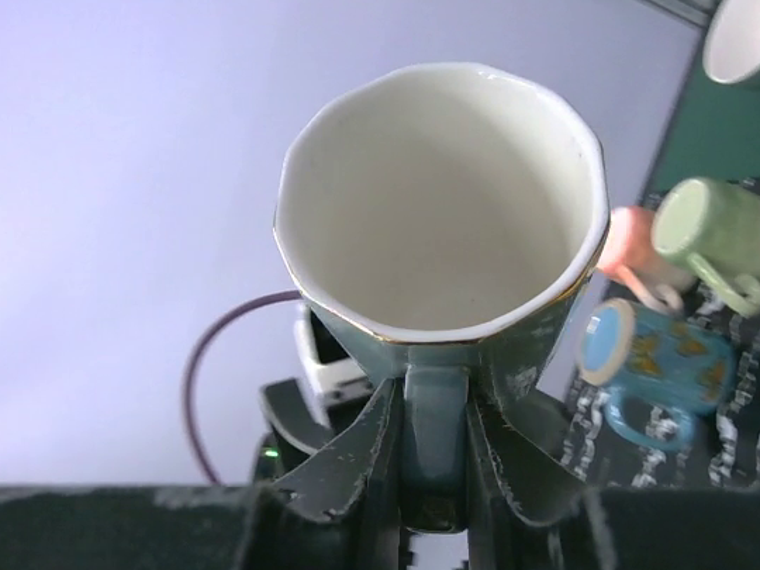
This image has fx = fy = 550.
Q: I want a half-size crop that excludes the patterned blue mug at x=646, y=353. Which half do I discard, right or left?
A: Right
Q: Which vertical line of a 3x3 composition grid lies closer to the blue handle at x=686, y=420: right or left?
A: Right
